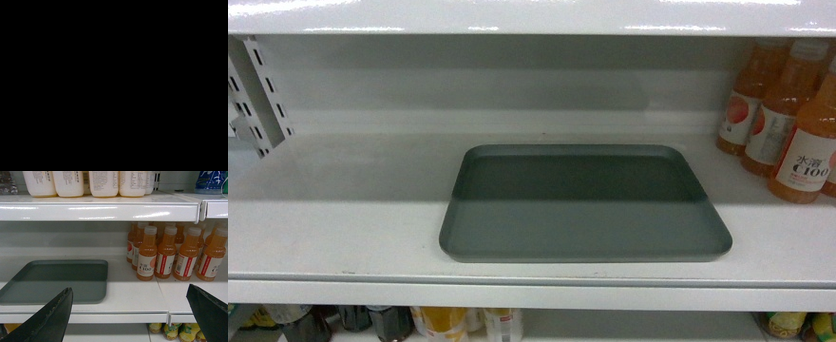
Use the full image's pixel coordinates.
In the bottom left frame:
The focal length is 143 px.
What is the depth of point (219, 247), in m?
0.47
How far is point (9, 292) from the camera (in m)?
0.47
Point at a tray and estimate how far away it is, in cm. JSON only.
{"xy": [78, 282], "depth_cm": 51.0}
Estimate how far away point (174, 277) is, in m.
0.55
